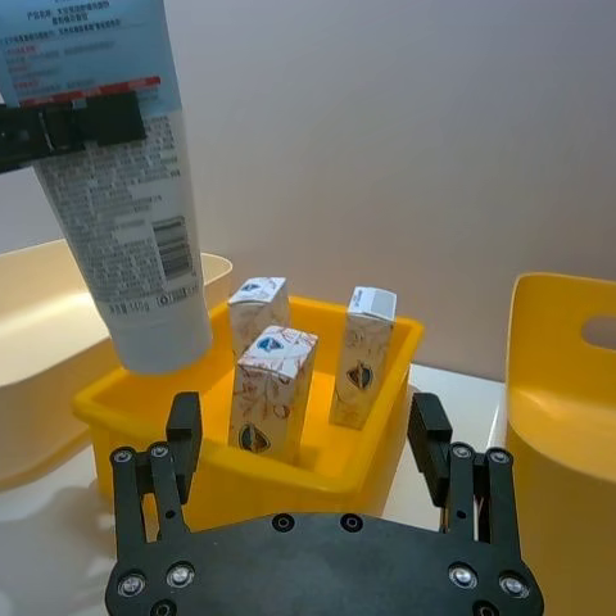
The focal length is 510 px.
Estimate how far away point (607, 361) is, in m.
0.433
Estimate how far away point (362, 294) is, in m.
0.403
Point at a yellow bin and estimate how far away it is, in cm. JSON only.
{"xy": [597, 413], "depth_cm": 44.1}
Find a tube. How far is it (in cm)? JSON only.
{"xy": [121, 199], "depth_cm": 19.8}
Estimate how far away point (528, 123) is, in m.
0.417
